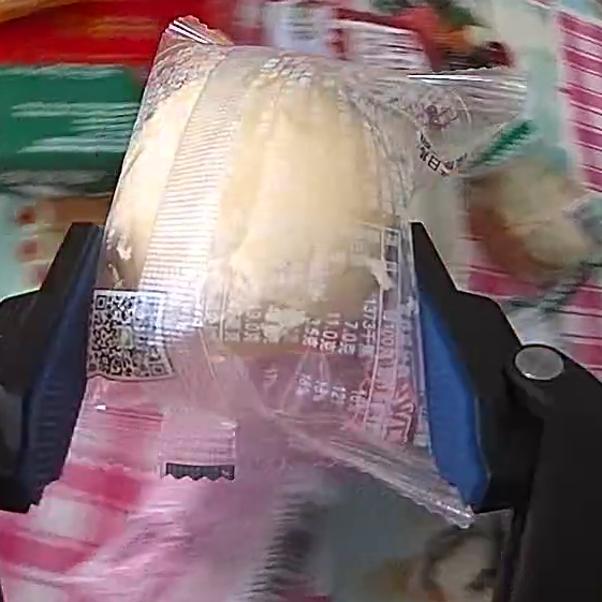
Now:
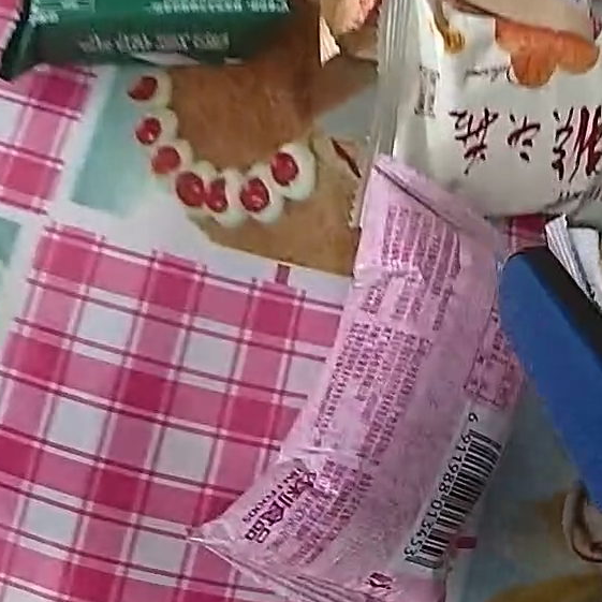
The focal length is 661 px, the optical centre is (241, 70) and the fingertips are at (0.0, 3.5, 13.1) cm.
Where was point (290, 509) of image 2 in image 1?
[145, 552]
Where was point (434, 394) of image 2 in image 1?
[259, 459]
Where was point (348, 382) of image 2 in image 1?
[187, 454]
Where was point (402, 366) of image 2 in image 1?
[234, 439]
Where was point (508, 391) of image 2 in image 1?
[331, 457]
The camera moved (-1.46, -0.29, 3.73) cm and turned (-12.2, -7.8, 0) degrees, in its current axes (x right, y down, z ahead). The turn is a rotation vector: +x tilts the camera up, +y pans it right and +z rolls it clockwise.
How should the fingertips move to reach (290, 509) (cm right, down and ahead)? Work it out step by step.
Match in image 1: (145, 552)
Lens distortion: too large to triangulate
Depth by eye ~ 11.1 cm
Right of the camera ~ 1.0 cm
Down from the camera ~ 8.8 cm
Offset = (right, down, depth) - fingertips = (1.0, 8.8, 11.1) - (0.0, 3.5, 13.1) = (1.0, 5.3, -2.0) cm
Between the fingers? no
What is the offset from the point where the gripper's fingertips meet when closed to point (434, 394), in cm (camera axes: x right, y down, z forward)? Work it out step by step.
Match in image 1: (259, 459)
Lens distortion: too large to triangulate
Depth by eye ~ 11.8 cm
Right of the camera ~ 3.9 cm
Down from the camera ~ 6.5 cm
Offset = (right, down, depth) - fingertips = (3.9, 6.5, 11.8) - (0.0, 3.5, 13.1) = (3.9, 3.0, -1.3) cm
Between the fingers? no
